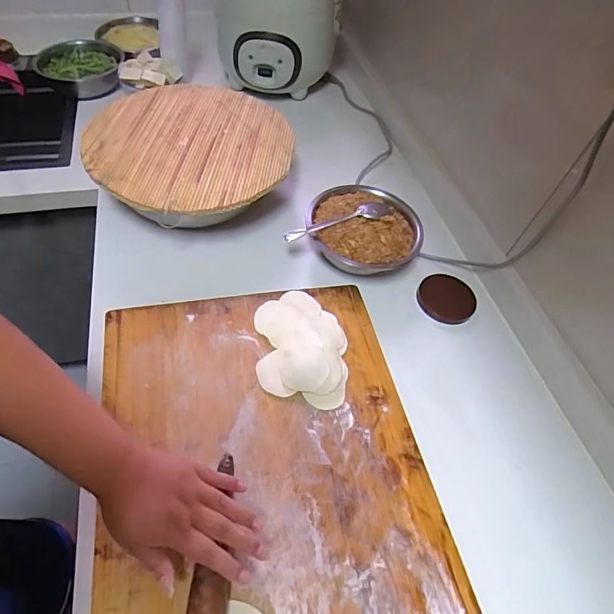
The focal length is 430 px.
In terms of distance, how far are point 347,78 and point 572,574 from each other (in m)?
0.99

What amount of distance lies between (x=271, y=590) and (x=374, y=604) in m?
0.10

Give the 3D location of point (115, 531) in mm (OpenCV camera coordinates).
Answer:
(-163, 188, 367)

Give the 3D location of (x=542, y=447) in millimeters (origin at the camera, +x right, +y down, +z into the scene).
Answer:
(301, 179, 622)

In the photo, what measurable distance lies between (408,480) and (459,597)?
0.10m

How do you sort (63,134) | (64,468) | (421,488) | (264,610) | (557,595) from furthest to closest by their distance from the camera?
1. (63,134)
2. (557,595)
3. (421,488)
4. (264,610)
5. (64,468)

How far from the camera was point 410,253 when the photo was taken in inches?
25.28

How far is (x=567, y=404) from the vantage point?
0.62 metres

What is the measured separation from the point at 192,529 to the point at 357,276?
41.8 centimetres

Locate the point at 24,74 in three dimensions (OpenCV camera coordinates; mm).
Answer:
(-657, -540, 898)

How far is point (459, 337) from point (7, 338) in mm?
563

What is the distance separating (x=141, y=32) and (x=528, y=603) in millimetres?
1252

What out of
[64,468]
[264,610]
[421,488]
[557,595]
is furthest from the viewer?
[557,595]

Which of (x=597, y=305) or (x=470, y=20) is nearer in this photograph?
(x=597, y=305)

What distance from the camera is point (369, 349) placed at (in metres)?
0.59

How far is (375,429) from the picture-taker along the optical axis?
0.53m

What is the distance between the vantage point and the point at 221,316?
22.79 inches

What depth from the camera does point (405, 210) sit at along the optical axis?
0.69 metres

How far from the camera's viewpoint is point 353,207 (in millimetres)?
648

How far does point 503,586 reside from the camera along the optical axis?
1.944 ft

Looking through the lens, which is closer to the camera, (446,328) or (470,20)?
(446,328)

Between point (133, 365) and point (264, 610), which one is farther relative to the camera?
point (133, 365)

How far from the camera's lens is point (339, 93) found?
3.245ft
